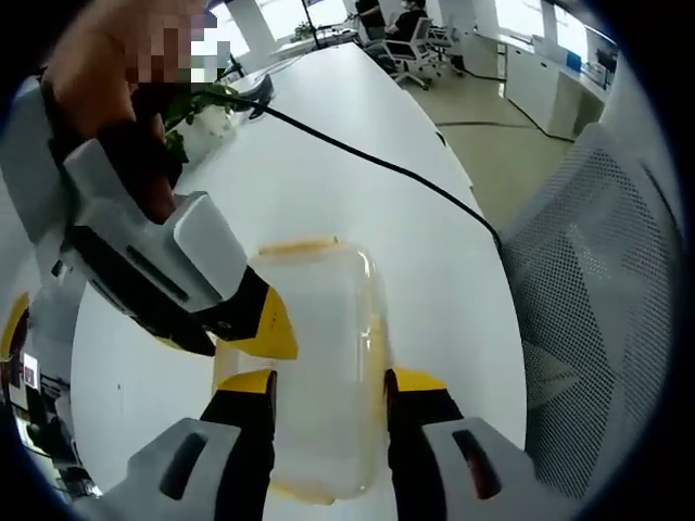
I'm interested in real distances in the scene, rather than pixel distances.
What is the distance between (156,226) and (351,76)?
2.462ft

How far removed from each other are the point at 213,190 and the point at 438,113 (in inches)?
89.80

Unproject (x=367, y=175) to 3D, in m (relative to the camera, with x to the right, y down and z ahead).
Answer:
(0.033, -0.117, 0.289)

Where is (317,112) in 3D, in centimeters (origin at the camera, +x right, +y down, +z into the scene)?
(-5.5, -33.6, 43.2)

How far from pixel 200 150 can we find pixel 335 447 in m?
0.673

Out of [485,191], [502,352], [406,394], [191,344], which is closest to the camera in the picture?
[406,394]

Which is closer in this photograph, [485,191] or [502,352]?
[502,352]

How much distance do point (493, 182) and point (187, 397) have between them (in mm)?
1789

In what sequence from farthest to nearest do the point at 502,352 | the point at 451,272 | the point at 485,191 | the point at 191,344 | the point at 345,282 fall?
1. the point at 485,191
2. the point at 345,282
3. the point at 451,272
4. the point at 502,352
5. the point at 191,344

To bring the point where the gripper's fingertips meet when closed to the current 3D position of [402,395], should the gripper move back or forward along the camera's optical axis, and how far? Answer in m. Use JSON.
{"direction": "back", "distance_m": 0.044}

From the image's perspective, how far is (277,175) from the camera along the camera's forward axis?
34.4cm

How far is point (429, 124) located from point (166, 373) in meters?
0.568

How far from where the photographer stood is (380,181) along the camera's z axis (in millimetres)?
278

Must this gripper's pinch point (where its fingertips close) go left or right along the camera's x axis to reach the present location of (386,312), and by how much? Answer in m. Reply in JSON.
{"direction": "right", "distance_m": 0.041}

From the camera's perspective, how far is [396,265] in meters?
0.220

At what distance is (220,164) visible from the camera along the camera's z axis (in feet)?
1.439

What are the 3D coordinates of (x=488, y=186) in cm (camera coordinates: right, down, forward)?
(98.6, -52.4, 127.2)

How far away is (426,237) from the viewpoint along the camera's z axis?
0.739 feet

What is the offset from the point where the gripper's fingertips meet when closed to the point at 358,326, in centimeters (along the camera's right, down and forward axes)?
(1.7, 0.6, 7.7)

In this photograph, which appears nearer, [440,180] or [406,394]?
[406,394]

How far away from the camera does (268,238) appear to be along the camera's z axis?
0.281 m

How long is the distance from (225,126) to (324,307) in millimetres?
557

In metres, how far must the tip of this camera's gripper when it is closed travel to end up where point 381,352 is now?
0.075

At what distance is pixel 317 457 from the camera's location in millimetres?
150

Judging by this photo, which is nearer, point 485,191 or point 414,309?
point 414,309

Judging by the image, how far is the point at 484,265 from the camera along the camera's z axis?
0.636ft

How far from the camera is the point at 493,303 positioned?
176 mm
